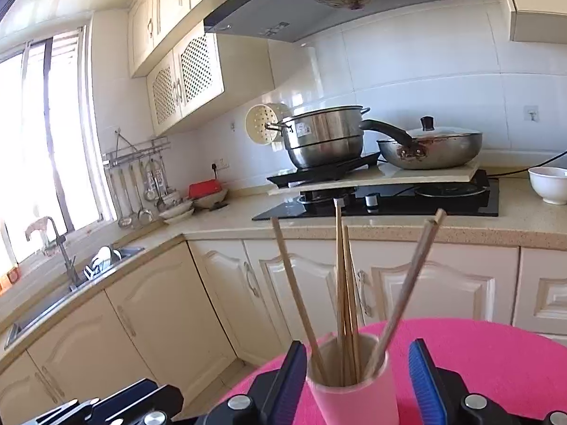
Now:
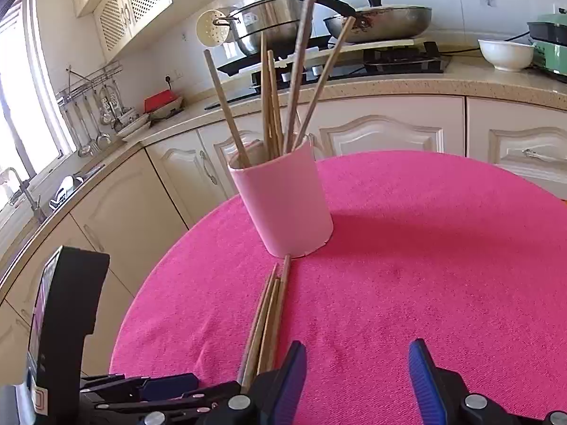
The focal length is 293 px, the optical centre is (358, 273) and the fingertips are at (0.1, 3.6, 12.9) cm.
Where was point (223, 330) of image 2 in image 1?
out of view
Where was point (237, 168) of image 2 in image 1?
[316, 382]
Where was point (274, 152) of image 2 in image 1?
[349, 356]
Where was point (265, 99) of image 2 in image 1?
[339, 281]
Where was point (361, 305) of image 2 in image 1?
out of view
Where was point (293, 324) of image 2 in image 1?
out of view
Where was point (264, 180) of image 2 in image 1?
[343, 400]
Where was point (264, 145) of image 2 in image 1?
[338, 344]
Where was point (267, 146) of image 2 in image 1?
[341, 347]
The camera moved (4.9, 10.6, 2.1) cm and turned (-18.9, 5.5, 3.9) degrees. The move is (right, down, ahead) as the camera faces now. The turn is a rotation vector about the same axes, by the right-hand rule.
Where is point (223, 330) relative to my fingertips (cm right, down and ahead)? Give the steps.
Same point in image 1: out of view, so can't triangulate
Depth ≈ 23.8 cm
Right of the camera ≈ -12.1 cm
Down from the camera ≈ 5.1 cm
From the fingertips = (right, down, depth) - fingertips = (-12.1, 5.1, 23.8) - (0.1, 3.6, 12.9) = (-12.2, 1.5, 10.9) cm
Between the fingers? no
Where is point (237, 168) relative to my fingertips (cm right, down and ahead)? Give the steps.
Same point in image 1: (316, 382)
Lens distortion: too large to triangulate
Depth ≈ 24.3 cm
Right of the camera ≈ -11.2 cm
Down from the camera ≈ -9.7 cm
From the fingertips = (right, down, depth) - fingertips = (-11.2, -9.7, 24.3) - (0.1, 3.6, 12.9) = (-11.3, -13.3, 11.4) cm
Between the fingers? no
